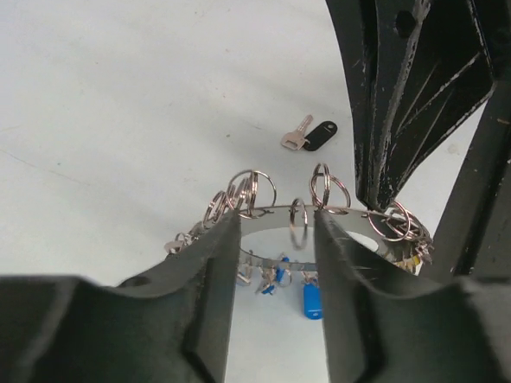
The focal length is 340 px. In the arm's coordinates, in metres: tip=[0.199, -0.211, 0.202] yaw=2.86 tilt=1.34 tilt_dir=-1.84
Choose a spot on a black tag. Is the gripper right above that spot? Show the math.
Black tag: pixel (327, 128)
Spot straight below the gripper: (286, 286)
Gap right in the picture ≈ 0.049 m
Gap up in the picture ≈ 0.176 m
Picture right, in the arm's axes = (cos(yaw), sin(yaw)) = (cos(2.86), sin(2.86)) = (-0.961, 0.278)
Picture up, in the arm's axes = (-sin(yaw), cos(yaw)) = (-0.278, -0.961)
Move = gap right · picture right + gap up · picture up = 0.049 · (-0.961, 0.278) + 0.176 · (-0.278, -0.961) = (-0.096, -0.156) m
Target = tip + move = (0.199, -0.211) + (-0.096, -0.156) = (0.103, -0.367) m
Distance to move = √((-0.096)² + (-0.156)²) = 0.183 m
Lined up (within 0.02 m)? 0.183 ≥ 0.02, so no
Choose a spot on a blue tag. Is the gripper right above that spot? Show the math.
Blue tag: pixel (312, 296)
Spot straight below the gripper: (286, 286)
Gap right in the picture ≈ 0.024 m
Gap up in the picture ≈ -0.010 m
Picture right, in the arm's axes = (cos(yaw), sin(yaw)) = (cos(2.86), sin(2.86)) = (-0.961, 0.278)
Picture up, in the arm's axes = (-sin(yaw), cos(yaw)) = (-0.278, -0.961)
Move = gap right · picture right + gap up · picture up = 0.024 · (-0.961, 0.278) + (-0.010) · (-0.278, -0.961) = (-0.020, 0.016) m
Target = tip + move = (0.199, -0.211) + (-0.020, 0.016) = (0.179, -0.195) m
Distance to move = √((-0.020)² + 0.016²) = 0.026 m
Lined up (within 0.02 m)? 0.026 ≥ 0.02, so no
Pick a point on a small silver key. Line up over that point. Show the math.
Small silver key: pixel (292, 140)
Spot straight below the gripper: (286, 286)
Gap right in the picture ≈ 0.009 m
Gap up in the picture ≈ 0.161 m
Picture right, in the arm's axes = (cos(yaw), sin(yaw)) = (cos(2.86), sin(2.86)) = (-0.961, 0.278)
Picture up, in the arm's axes = (-sin(yaw), cos(yaw)) = (-0.278, -0.961)
Move = gap right · picture right + gap up · picture up = 0.009 · (-0.961, 0.278) + 0.161 · (-0.278, -0.961) = (-0.053, -0.152) m
Target = tip + move = (0.199, -0.211) + (-0.053, -0.152) = (0.146, -0.363) m
Distance to move = √((-0.053)² + (-0.152)²) = 0.161 m
Already lined up (within 0.02 m)? 0.161 ≥ 0.02, so no
